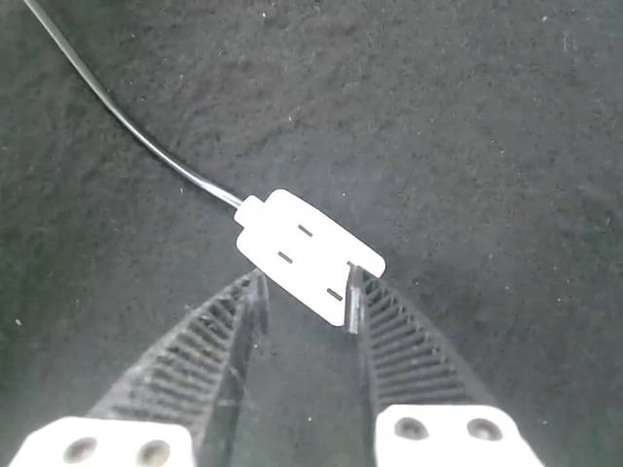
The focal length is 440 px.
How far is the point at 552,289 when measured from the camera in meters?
0.175

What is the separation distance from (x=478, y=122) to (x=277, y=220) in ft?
0.311

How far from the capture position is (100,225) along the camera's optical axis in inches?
6.89

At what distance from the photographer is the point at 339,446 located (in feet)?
0.542

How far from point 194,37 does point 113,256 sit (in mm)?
96

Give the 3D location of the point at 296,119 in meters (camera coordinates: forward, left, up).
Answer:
(0.182, 0.004, 0.044)

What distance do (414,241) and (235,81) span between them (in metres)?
0.099

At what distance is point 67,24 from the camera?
0.185m

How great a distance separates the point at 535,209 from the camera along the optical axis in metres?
0.180

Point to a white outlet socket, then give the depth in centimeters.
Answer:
(306, 251), 15.8 centimeters

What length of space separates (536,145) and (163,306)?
0.539 feet

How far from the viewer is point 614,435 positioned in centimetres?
16.8

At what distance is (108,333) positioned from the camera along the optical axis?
0.169 m

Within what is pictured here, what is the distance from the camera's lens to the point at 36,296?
170 mm

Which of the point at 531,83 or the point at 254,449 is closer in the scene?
the point at 254,449

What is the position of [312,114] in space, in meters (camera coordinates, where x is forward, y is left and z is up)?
(0.183, -0.003, 0.047)

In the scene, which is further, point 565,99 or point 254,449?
point 565,99
